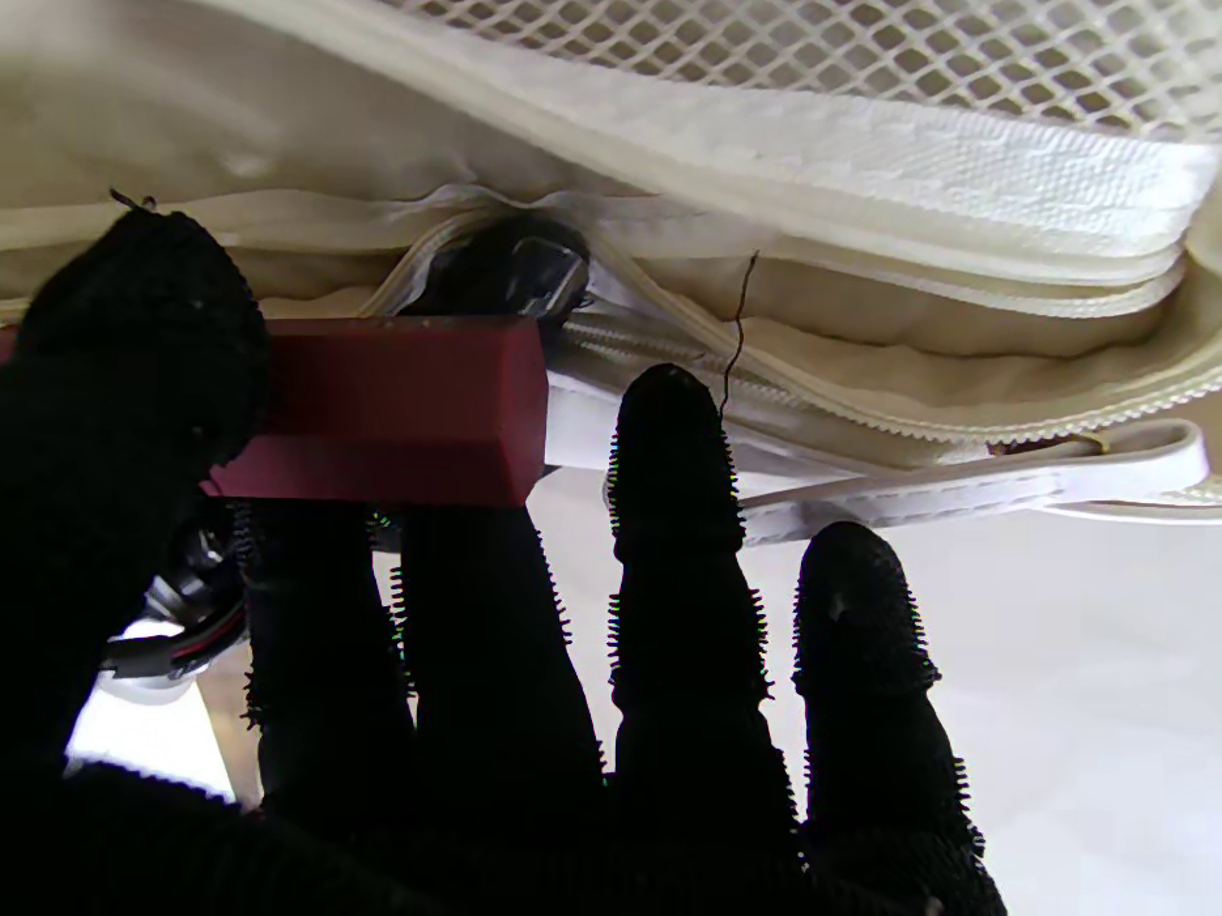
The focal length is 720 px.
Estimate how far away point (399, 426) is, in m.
0.10
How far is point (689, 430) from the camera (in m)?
0.12
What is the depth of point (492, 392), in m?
0.10
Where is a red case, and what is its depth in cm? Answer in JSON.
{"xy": [369, 407], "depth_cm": 10.0}
